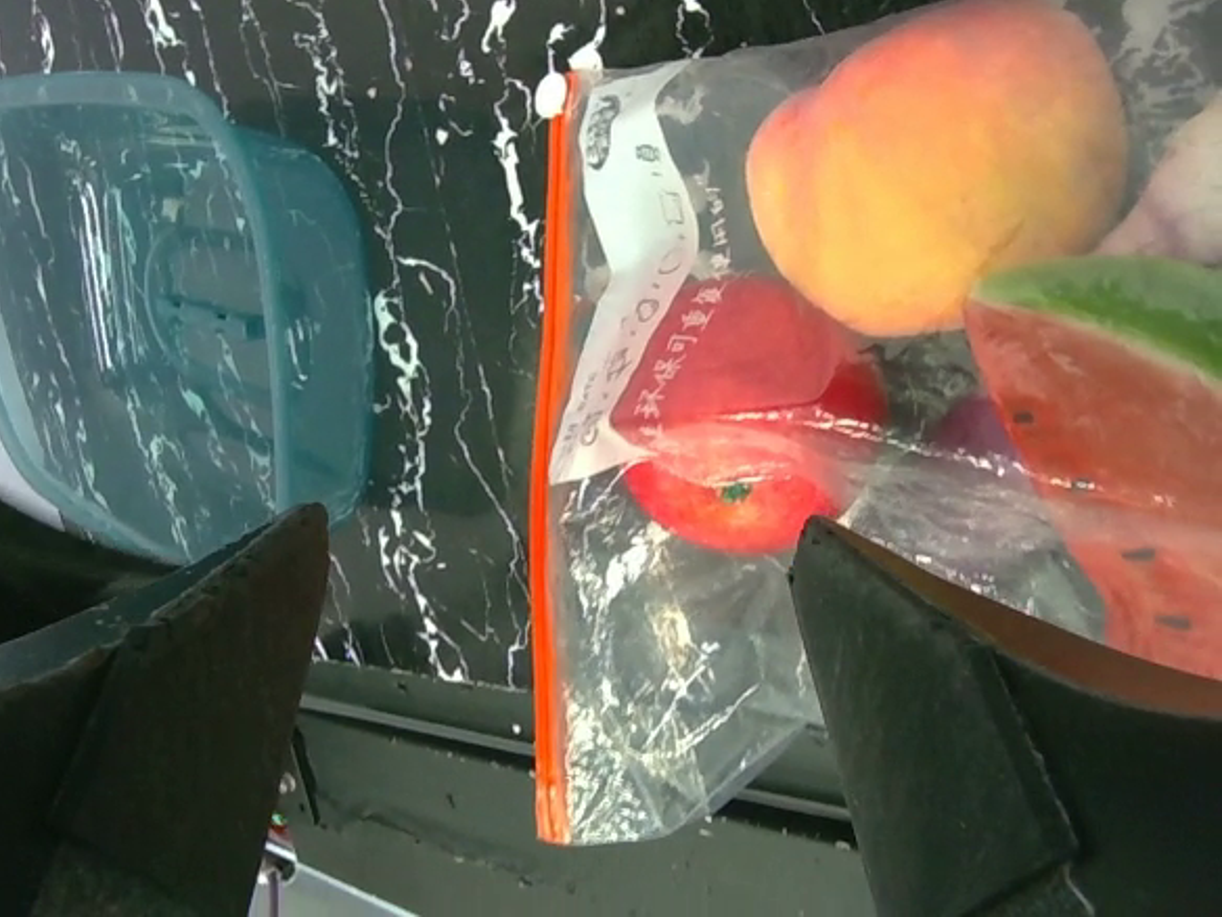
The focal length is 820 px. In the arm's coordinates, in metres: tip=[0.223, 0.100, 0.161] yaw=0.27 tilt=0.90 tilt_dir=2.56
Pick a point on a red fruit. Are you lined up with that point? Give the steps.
Red fruit: at (754, 405)
Going straight down, the gripper lands at: (752, 442)
Offset right in the picture ≈ -0.002 m
Offset up in the picture ≈ 0.009 m
Picture right, in the arm's axes = (cos(yaw), sin(yaw)) = (cos(0.27), sin(0.27)) = (0.964, 0.267)
Picture up, in the arm's axes = (-sin(yaw), cos(yaw)) = (-0.267, 0.964)
Move = offset right * picture right + offset up * picture up = -0.002 * (0.964, 0.267) + 0.009 * (-0.267, 0.964) = (-0.004, 0.008) m
Goal = tip + move = (0.223, 0.100) + (-0.004, 0.008) = (0.219, 0.108) m
Length of the move = sqrt((-0.004)^2 + 0.008^2) = 0.009 m
Lined up (within 0.02 m)? 0.009 < 0.02, so yes
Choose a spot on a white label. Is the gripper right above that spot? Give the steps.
White label: at (639, 199)
Going straight down, the gripper lands at: (752, 442)
Offset right in the picture ≈ -0.046 m
Offset up in the picture ≈ 0.060 m
Picture right, in the arm's axes = (cos(yaw), sin(yaw)) = (cos(0.27), sin(0.27)) = (0.964, 0.267)
Picture up, in the arm's axes = (-sin(yaw), cos(yaw)) = (-0.267, 0.964)
Move = offset right * picture right + offset up * picture up = -0.046 * (0.964, 0.267) + 0.060 * (-0.267, 0.964) = (-0.060, 0.046) m
Goal = tip + move = (0.223, 0.100) + (-0.060, 0.046) = (0.163, 0.146) m
Length of the move = sqrt((-0.060)^2 + 0.046^2) = 0.076 m
Lined up (within 0.02 m)? 0.076 >= 0.02, so no
